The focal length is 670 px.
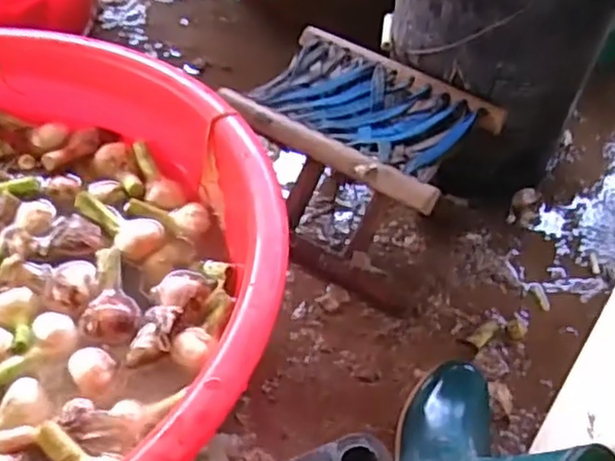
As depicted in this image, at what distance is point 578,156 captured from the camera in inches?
38.51

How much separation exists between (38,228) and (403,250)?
0.424 meters

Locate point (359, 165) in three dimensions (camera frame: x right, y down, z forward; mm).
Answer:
(53, -66, 678)

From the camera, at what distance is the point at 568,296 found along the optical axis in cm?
79.8

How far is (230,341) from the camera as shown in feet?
1.672

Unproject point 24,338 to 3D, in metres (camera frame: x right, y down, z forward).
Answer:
(-0.251, 0.096, 0.603)

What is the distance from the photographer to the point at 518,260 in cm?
83.5

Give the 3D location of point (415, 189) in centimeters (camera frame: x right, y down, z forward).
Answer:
(10.7, -4.1, 66.2)

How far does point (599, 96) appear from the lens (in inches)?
42.29

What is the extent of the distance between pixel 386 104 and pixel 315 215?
17.6cm

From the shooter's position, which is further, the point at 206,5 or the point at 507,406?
the point at 206,5

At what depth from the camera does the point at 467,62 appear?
0.770 metres

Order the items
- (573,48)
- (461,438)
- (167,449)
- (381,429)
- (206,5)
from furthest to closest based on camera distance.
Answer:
1. (206,5)
2. (573,48)
3. (381,429)
4. (461,438)
5. (167,449)

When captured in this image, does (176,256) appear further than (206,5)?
No

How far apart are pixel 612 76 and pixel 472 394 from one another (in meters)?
0.693

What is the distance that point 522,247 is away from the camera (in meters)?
0.849

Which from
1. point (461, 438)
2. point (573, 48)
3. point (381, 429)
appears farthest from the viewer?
point (573, 48)

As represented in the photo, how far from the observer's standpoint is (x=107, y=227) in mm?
699

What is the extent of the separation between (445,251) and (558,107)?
231mm

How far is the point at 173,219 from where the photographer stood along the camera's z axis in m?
0.713

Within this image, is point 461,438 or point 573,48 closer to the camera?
point 461,438

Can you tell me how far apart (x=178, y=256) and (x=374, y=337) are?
235 mm

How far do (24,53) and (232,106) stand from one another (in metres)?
0.273
